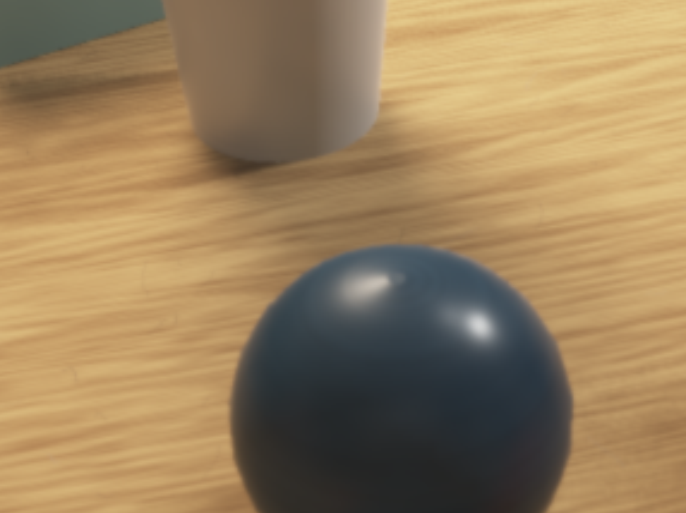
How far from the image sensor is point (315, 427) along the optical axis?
275 millimetres

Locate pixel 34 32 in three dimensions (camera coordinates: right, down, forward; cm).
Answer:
(-8.6, -6.3, 46.8)

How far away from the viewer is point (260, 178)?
0.419 metres

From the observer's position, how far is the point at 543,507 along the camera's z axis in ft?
0.949

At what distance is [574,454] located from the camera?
1.102 ft

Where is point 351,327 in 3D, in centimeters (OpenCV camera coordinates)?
(0.1, 1.2, 27.7)

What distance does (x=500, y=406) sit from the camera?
27.5cm

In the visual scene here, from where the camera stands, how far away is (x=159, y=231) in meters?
0.403

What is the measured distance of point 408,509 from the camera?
274 mm

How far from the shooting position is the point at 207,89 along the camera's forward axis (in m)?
0.417

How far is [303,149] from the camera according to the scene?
0.423 meters
